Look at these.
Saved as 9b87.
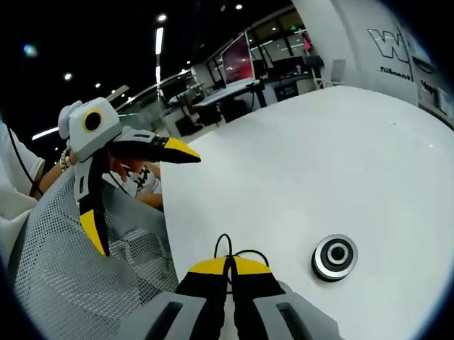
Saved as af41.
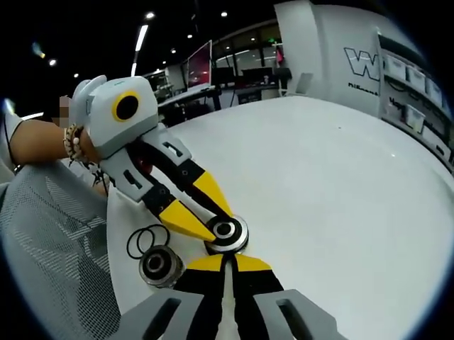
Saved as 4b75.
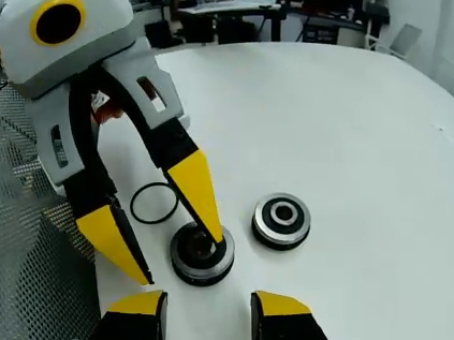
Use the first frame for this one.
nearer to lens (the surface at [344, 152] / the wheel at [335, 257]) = the wheel at [335, 257]
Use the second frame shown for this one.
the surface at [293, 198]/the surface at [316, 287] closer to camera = the surface at [316, 287]
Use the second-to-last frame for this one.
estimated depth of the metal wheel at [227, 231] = 127 mm
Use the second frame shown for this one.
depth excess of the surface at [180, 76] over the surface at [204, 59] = 3692 mm
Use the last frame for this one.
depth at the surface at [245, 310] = 124 mm
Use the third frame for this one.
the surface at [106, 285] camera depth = 130 mm
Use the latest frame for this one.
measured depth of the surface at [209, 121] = 269 mm
